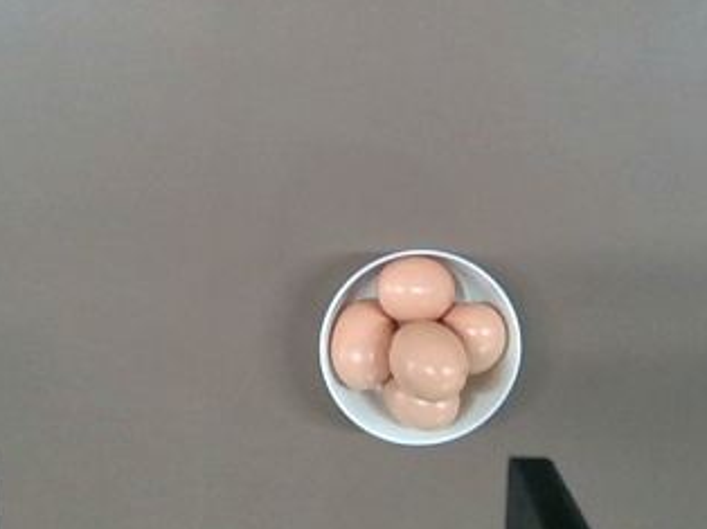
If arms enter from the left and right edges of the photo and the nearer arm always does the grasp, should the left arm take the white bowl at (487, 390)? no
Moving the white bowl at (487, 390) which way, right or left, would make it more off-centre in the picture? right
